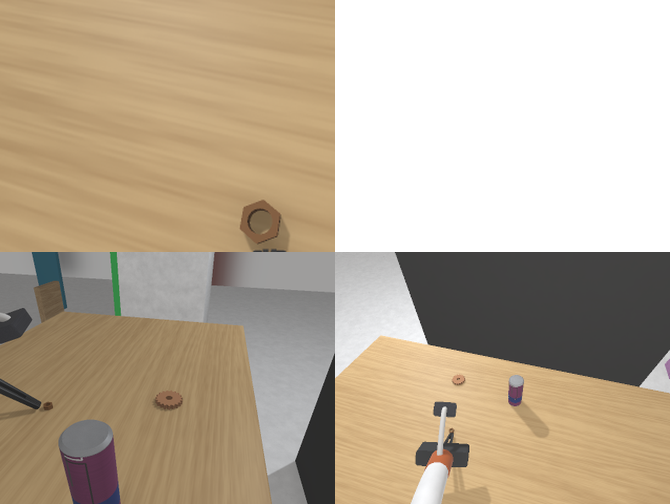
estimated depth of the nut near 246,222 (centimetres): 14.4
the spot at 301,222 depth value (centimetres): 14.4
sensor-to-spot at 82,10 distance (centimetres): 22.8
